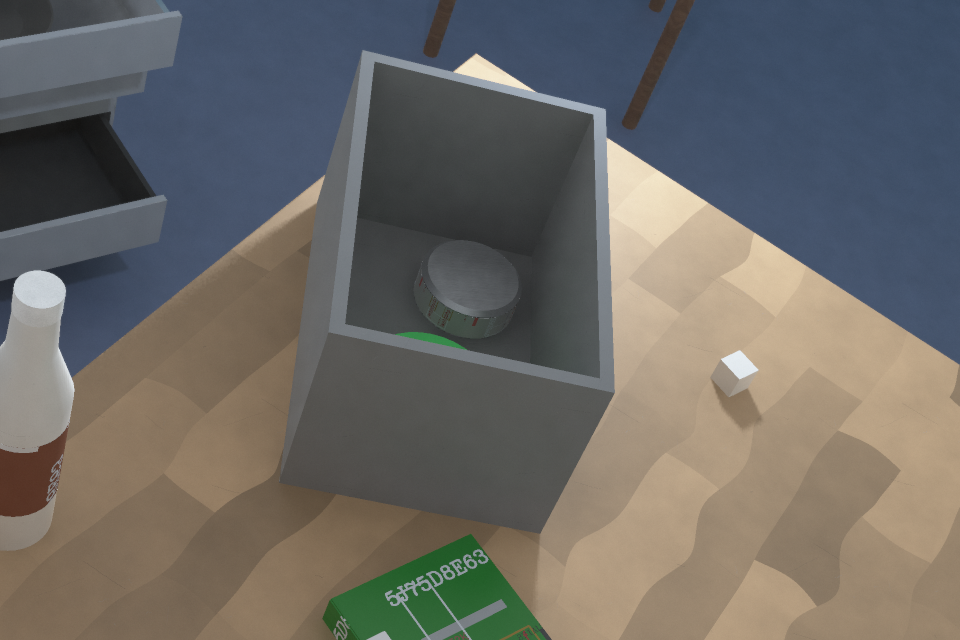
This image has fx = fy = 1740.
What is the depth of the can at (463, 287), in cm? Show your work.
True size ~ 8.2 cm
Edge pixels: (420, 269), (514, 309)
Apparent size = sqrt((514 - 420)**2 + (309 - 269)**2) = 102 px
Distance from the camera = focal length * true size / apparent size = 1740 * 8.2 / 102 = 139.9 cm
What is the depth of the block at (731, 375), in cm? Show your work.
True size ~ 3.4 cm
Edge pixels: (720, 387), (748, 359)
Apparent size = sqrt((748 - 720)**2 + (387 - 359)**2) = 40 px
Distance from the camera = focal length * true size / apparent size = 1740 * 3.4 / 40 = 147.9 cm
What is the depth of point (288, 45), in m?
3.014
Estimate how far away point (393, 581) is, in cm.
120.9
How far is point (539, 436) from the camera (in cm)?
122.2
